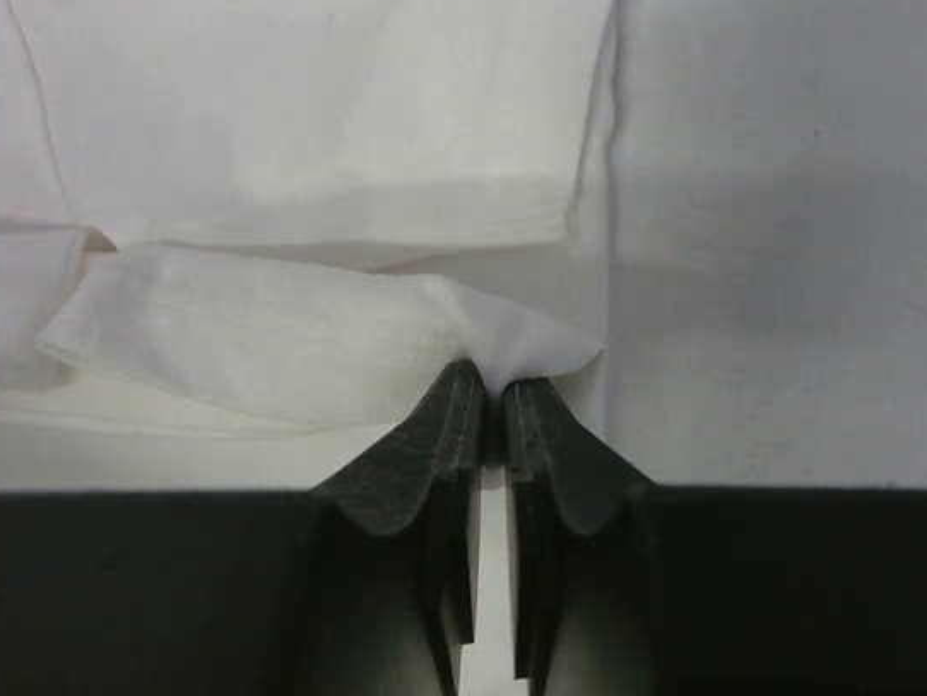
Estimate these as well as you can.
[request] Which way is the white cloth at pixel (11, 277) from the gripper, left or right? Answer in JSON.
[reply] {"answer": "left"}
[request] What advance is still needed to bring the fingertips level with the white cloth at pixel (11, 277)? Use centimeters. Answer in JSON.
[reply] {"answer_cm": 5.6}
